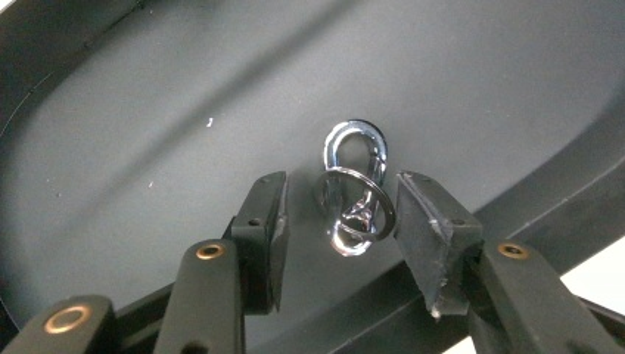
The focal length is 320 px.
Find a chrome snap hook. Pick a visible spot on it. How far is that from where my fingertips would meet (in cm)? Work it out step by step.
Where the fingertips would meet: pixel (339, 198), depth ≈ 11.4 cm
Chrome snap hook: pixel (354, 232), depth ≈ 10.8 cm
Forward = object depth − fingertip depth = 10.8 − 11.4 = -0.6 cm
Right of the fingertips ≈ 0.4 cm
Down from the fingertips ≈ 1.1 cm
Straight-line distance = √(forward² + right² + down²) = √((-0.6)² + 0.4² + 1.1²) = 1.3 cm
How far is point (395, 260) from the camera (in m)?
0.12
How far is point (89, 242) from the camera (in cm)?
12.6
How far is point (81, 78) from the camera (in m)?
0.12
